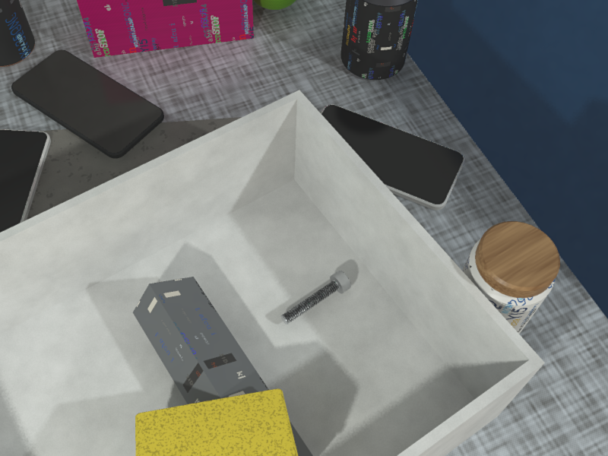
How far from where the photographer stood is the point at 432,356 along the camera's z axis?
594mm

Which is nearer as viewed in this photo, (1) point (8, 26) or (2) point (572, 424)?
(2) point (572, 424)

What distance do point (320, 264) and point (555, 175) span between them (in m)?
0.463

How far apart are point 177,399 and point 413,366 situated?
20.0 cm

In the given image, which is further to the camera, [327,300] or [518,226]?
[327,300]

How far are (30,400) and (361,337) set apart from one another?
280mm

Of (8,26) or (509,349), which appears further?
(8,26)

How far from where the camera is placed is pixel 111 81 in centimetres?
74.7

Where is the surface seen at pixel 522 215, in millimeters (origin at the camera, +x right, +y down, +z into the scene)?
(216, -12, 680)

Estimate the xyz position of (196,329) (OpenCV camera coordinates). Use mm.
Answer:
(-86, 81, 550)

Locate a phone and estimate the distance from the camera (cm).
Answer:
[400,157], 70.3 cm

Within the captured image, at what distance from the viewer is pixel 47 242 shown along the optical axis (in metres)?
0.539

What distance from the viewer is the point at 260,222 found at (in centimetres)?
66.2

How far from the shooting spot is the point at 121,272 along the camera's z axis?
628 mm

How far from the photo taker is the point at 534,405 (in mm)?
576

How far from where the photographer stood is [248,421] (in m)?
0.490

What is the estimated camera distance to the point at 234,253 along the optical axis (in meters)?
0.643

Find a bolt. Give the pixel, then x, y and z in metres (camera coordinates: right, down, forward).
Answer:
(334, 286), at (0.027, 0.052, 0.613)

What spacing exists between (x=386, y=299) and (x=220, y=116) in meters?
0.273
